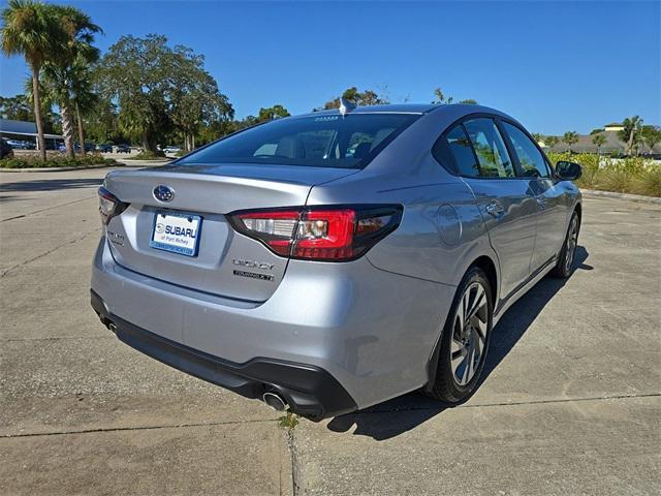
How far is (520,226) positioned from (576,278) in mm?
2529

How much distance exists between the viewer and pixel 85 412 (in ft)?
8.34

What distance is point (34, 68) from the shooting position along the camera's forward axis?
24.7 meters

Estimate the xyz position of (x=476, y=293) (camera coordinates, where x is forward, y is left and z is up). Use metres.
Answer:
(2.63, -0.80, -0.25)

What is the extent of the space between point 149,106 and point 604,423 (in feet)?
162

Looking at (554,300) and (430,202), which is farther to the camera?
(554,300)

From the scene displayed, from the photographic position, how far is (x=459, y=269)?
7.59 feet

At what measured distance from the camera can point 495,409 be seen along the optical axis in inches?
103

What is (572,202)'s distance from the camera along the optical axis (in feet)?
15.6

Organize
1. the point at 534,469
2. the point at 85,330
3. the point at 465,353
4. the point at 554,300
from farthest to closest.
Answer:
the point at 554,300, the point at 85,330, the point at 465,353, the point at 534,469

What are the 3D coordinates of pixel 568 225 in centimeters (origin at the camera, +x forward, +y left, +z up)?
(476, -235, 22)

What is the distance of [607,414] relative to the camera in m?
2.59

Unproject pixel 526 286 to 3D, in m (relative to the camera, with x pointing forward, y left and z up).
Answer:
(3.63, -1.47, -0.29)

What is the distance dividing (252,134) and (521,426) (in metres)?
2.26

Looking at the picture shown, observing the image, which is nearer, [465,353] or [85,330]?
[465,353]

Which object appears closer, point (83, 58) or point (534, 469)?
point (534, 469)

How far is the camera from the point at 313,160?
2.23 metres

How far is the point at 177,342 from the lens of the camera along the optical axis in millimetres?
2072

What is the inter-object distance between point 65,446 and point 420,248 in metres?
1.89

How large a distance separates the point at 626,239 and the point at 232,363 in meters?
7.49

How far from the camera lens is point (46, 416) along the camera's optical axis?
8.21 ft

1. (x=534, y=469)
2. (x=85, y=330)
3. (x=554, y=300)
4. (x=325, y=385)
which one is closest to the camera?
(x=325, y=385)

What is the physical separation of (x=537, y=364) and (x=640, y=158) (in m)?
17.1
